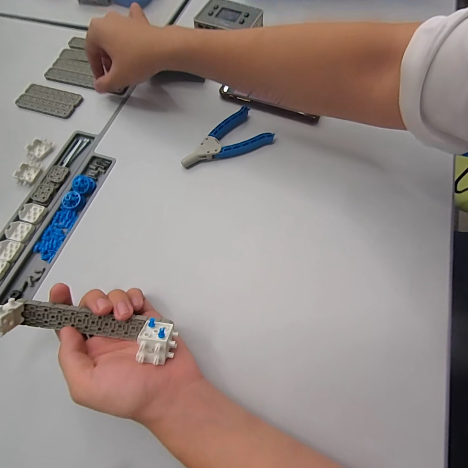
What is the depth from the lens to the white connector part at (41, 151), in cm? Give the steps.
Edge pixels: (26, 148), (54, 148)
Real size across the line of sight ≈ 4.1 cm
Size in the image = 54 - 26 = 28 px
Focal length ≈ 270 px
Distance from the camera = focal length × real size / size in the image = 270 × 4.1 / 28 = 39.5 cm
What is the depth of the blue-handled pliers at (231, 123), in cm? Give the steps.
Edge pixels: (181, 163), (248, 114)
Real size across the line of sight ≈ 11.8 cm
Size in the image = √((248 - 181)² + (163 - 114)²) = 83 px
Distance from the camera = focal length × real size / size in the image = 270 × 11.8 / 83 = 38.4 cm
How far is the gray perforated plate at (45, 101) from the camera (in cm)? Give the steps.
Edge pixels: (20, 94), (76, 108)
Real size across the line of sight ≈ 9.3 cm
Size in the image = √((76 - 20)² + (108 - 94)²) = 58 px
Distance from the camera = focal length × real size / size in the image = 270 × 9.3 / 58 = 43.3 cm
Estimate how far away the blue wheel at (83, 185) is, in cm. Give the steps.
Edge pixels: (72, 180), (95, 189)
Real size across the line of sight ≈ 3.3 cm
Size in the image = √((95 - 72)² + (189 - 180)²) = 25 px
Distance from the camera = focal length × real size / size in the image = 270 × 3.3 / 25 = 35.6 cm
